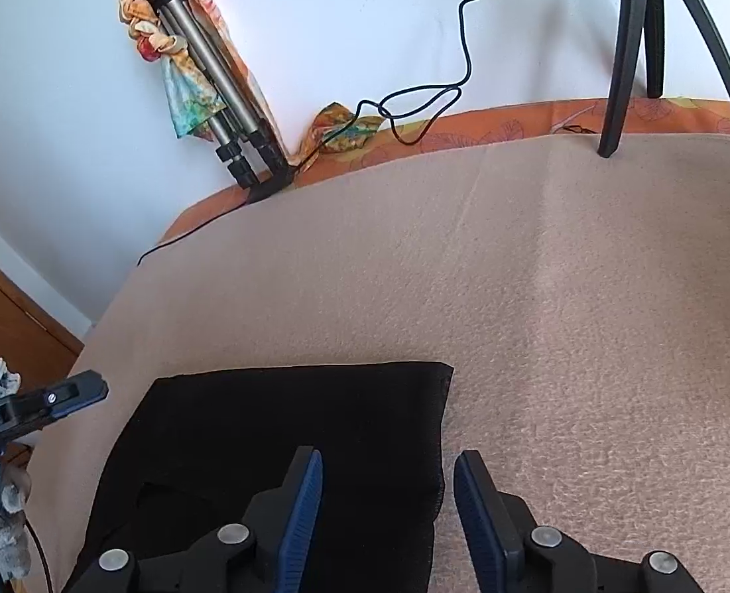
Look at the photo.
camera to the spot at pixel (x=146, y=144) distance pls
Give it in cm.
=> 57.3 centimeters
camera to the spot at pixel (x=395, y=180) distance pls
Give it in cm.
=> 33.9 centimeters
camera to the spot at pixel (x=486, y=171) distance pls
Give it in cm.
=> 29.2 centimeters
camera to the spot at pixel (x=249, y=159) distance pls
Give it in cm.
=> 48.5 centimeters
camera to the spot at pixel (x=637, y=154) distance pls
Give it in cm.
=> 23.5 centimeters
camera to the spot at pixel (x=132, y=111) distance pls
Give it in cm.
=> 51.8 centimeters
